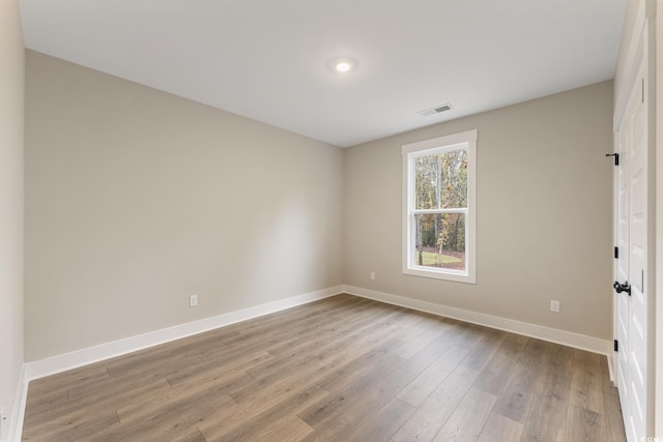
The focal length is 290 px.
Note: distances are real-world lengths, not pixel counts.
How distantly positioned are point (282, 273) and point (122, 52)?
293cm

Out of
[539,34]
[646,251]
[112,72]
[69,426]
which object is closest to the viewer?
[646,251]

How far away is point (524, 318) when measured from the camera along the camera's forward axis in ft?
10.4

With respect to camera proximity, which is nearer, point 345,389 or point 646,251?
point 646,251

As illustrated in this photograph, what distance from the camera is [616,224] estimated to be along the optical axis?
7.39ft

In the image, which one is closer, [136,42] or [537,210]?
[136,42]

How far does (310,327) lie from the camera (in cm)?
337

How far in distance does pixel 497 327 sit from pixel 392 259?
1.61 m

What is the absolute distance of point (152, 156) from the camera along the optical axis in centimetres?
288

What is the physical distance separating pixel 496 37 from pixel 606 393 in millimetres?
2702

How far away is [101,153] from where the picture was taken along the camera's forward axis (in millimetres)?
2574

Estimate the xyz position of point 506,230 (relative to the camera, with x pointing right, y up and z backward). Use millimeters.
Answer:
(2015, -108, -3295)

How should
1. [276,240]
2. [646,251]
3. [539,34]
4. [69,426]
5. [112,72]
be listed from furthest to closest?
[276,240], [112,72], [539,34], [69,426], [646,251]

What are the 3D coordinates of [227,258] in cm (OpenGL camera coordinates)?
(-127, -45, -347)

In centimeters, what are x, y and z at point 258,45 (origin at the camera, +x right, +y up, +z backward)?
(-56, 135, -220)

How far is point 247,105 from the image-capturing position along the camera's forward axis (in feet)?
10.8

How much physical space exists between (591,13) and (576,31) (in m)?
0.17

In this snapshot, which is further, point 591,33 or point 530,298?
point 530,298

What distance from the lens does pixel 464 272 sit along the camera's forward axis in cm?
371

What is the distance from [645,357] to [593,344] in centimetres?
217

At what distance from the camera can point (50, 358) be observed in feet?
7.61

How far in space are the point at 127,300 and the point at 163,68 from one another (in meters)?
2.17

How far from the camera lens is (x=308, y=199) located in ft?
14.6
